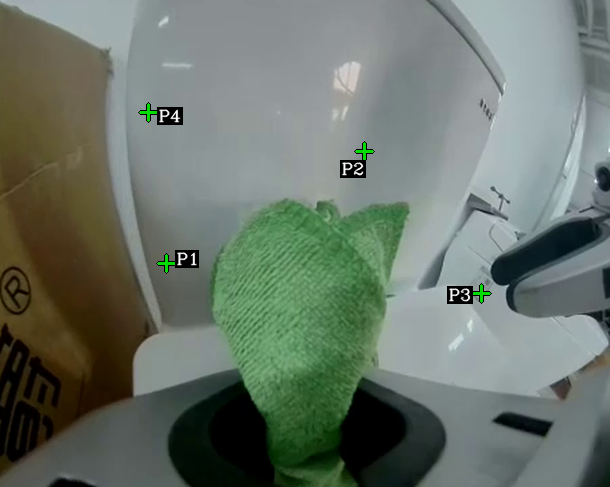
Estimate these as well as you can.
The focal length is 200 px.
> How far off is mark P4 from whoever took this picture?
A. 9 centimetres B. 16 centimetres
A. 9 centimetres
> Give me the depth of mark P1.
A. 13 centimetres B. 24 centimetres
A. 13 centimetres
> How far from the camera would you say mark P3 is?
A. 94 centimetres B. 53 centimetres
B. 53 centimetres
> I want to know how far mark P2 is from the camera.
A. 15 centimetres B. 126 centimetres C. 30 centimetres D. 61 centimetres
A. 15 centimetres
